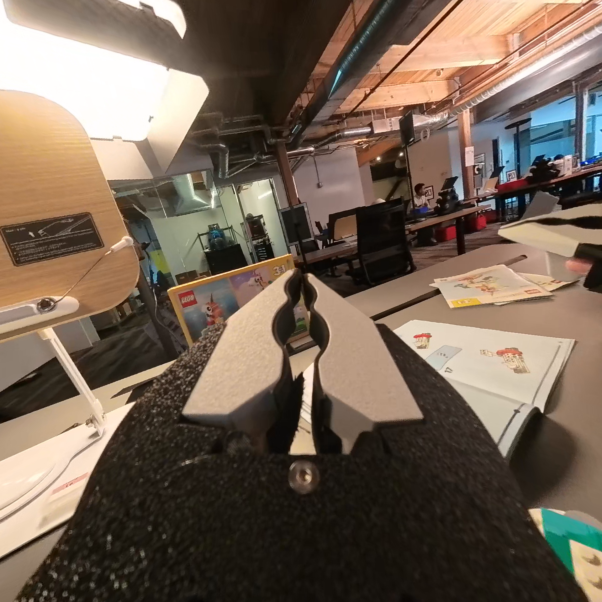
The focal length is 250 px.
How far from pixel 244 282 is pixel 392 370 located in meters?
0.33

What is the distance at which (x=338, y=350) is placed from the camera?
8.4 centimetres

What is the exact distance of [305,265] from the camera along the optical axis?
217.1 cm

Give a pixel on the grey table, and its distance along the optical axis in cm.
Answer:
[570, 423], 17.5 cm

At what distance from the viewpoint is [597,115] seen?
16.022 feet

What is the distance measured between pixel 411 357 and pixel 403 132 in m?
3.72

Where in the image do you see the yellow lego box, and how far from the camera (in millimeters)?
(211, 303), 369 millimeters

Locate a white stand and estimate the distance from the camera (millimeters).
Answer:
(74, 370), 276 millimeters

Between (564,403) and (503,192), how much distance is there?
5.00 meters

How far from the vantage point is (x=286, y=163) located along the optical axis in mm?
4916

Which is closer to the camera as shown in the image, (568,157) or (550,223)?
(550,223)

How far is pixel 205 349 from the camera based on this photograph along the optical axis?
84mm

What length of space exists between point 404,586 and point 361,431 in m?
0.03

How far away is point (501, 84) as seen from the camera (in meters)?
4.90

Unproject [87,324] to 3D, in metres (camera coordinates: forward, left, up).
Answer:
(4.322, 3.662, -0.394)

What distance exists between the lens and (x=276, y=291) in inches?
4.50

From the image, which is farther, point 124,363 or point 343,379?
point 124,363

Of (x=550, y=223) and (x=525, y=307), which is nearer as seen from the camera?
(x=550, y=223)

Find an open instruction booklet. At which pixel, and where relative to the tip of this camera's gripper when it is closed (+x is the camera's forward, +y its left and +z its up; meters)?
(488, 364), offset (0.094, -0.183, -0.077)

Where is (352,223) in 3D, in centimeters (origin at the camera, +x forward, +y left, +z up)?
(271.5, -55.1, 83.4)

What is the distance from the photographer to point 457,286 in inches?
18.72
